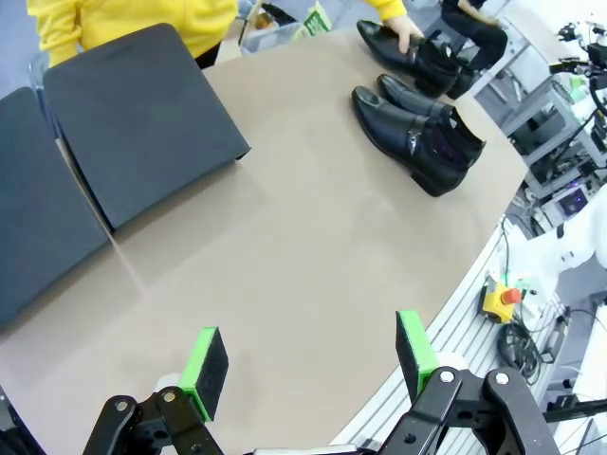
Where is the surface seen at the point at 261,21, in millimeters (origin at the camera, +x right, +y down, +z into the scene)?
(-252, -1223, 1724)

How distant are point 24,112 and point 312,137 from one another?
0.461m

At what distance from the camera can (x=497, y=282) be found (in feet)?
2.606

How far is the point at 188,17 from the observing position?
0.560 meters

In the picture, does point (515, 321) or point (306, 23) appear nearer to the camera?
point (515, 321)

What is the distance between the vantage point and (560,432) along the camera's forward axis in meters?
0.604

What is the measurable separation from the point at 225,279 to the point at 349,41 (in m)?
0.642

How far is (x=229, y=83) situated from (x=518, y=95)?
3.357m

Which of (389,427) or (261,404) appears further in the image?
(389,427)

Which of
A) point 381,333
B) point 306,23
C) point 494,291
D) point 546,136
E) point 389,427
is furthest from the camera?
point 546,136

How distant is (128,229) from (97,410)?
0.797ft

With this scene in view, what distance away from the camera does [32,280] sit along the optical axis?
11.72 inches

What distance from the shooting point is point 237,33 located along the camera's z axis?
1607 mm

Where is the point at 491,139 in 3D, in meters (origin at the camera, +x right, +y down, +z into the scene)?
(0.505, -0.251, 0.814)

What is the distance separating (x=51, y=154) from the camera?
326mm

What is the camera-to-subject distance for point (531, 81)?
262.8 cm

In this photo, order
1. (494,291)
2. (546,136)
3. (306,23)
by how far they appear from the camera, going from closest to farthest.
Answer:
(494,291) → (306,23) → (546,136)

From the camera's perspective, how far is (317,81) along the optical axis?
649mm

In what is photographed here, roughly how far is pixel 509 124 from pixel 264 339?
2.543m

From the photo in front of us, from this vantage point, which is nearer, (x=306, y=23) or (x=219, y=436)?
(x=219, y=436)

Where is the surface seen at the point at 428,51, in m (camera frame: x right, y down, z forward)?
(0.292, -0.429, 0.702)

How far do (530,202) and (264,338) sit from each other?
258.7 centimetres

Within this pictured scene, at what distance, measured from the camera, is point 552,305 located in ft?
2.818
